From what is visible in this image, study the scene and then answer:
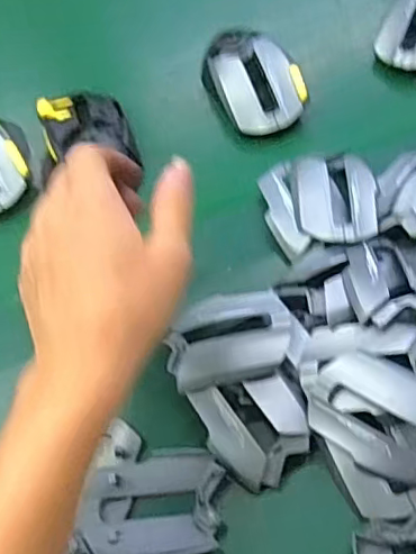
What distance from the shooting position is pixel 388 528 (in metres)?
0.362

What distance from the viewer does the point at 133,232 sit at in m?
0.317

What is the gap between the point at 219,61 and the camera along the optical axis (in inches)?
20.82

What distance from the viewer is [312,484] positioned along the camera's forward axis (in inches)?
15.18

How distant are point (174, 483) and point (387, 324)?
0.518 feet

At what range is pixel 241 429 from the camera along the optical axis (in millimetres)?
389

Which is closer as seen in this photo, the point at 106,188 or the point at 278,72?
the point at 106,188

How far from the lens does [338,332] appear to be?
0.404 meters

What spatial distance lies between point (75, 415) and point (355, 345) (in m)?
0.180

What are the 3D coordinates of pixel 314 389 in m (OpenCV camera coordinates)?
(0.062, 0.066, 0.388)

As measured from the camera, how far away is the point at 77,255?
31.5 centimetres

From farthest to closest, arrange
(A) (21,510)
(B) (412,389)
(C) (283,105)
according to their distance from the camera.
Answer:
(C) (283,105) → (B) (412,389) → (A) (21,510)

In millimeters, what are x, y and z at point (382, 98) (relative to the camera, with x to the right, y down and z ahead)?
(143, -146, 546)

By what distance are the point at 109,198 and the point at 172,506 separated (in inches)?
7.30

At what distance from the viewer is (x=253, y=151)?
0.539m

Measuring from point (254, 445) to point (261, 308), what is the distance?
8.4 cm

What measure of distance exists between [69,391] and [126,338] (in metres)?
0.034

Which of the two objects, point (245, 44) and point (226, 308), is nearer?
point (226, 308)

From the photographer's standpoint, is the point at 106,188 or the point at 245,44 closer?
the point at 106,188

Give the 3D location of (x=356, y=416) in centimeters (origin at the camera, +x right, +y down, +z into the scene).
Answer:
(8.6, 8.0, 38.1)

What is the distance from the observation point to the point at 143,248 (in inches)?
12.38

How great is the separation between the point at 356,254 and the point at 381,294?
0.046 metres

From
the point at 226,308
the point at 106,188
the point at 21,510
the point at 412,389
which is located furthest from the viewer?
the point at 226,308
